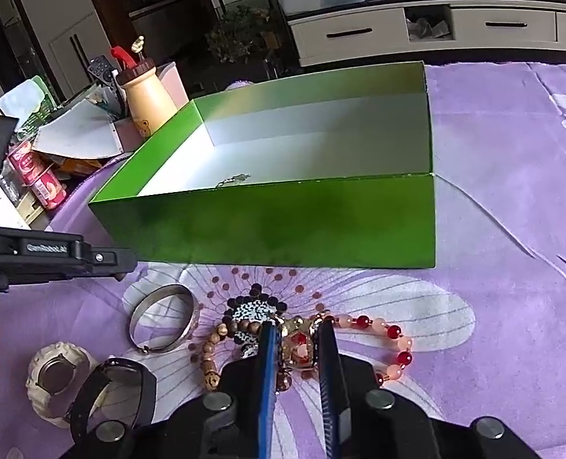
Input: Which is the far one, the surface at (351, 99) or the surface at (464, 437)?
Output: The surface at (351, 99).
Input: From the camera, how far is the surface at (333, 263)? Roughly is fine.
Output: 0.24 m.
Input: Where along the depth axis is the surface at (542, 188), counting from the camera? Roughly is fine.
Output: 0.24 m.
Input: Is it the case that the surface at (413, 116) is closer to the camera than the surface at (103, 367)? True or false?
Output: False.
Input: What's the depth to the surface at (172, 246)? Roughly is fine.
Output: 0.29 m.
